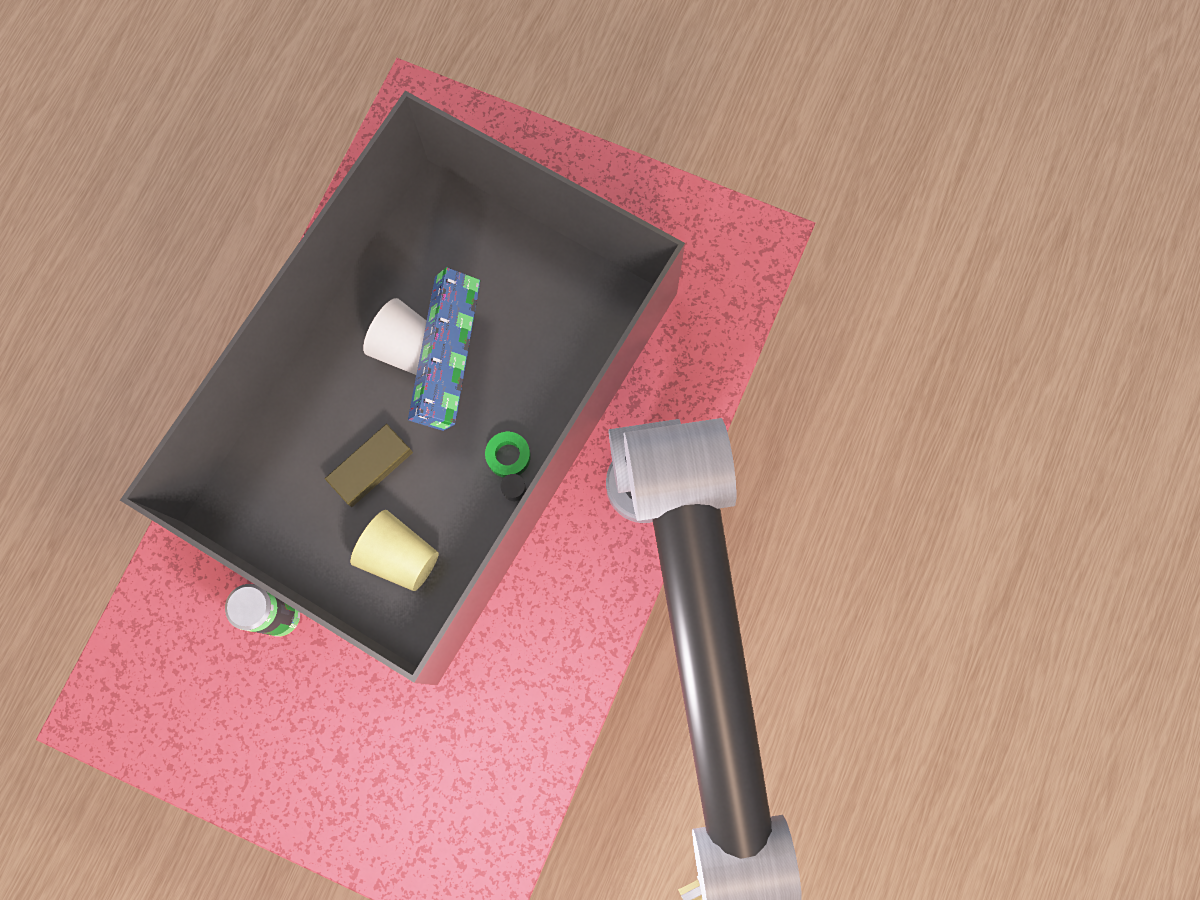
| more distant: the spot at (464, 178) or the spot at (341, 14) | The spot at (341, 14) |
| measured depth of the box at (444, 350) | 5 ft |
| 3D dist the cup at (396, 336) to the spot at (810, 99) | 4 ft |
